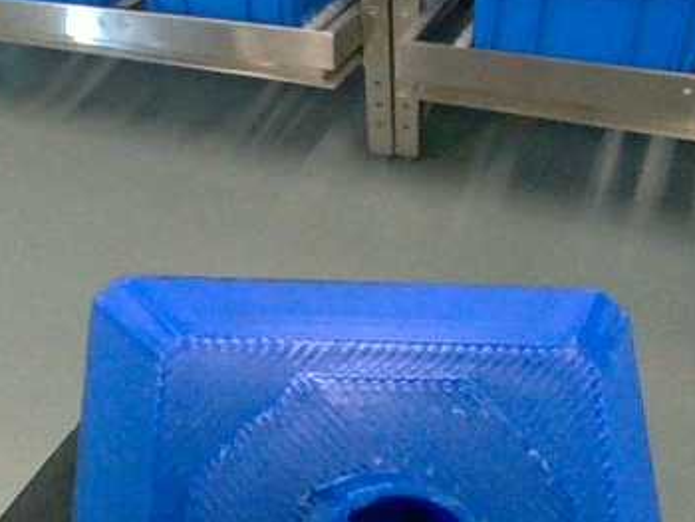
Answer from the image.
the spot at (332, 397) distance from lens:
6.7 cm
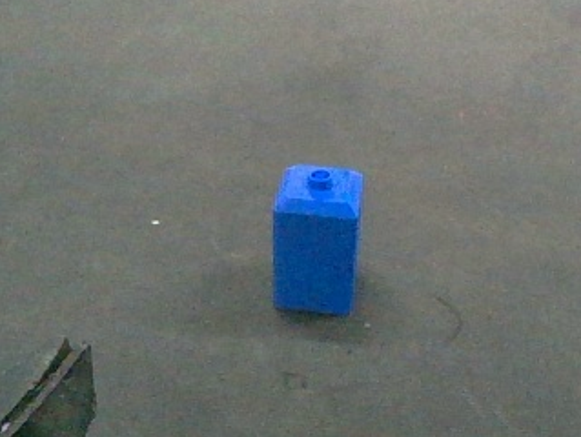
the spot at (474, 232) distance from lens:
49.1 cm
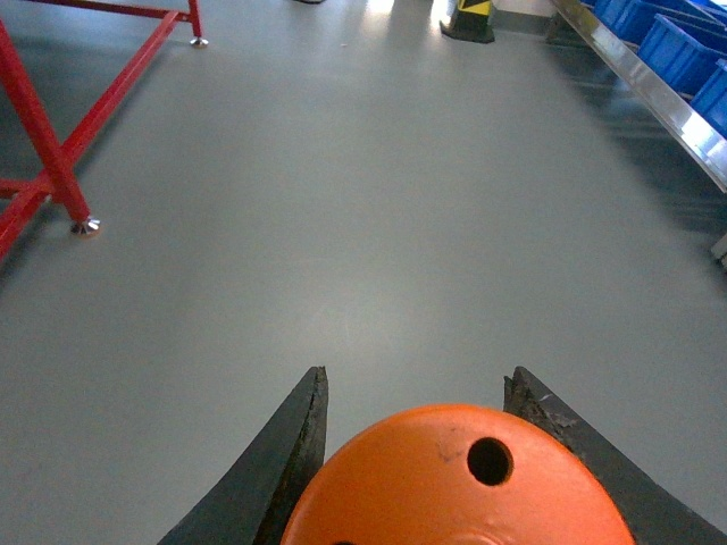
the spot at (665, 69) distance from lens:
186.6 cm
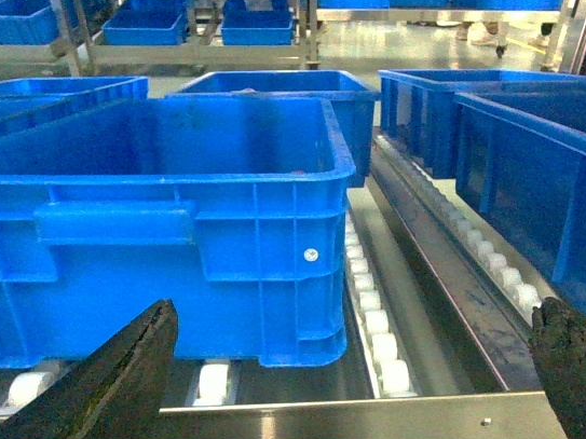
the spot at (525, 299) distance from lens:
45.6 cm
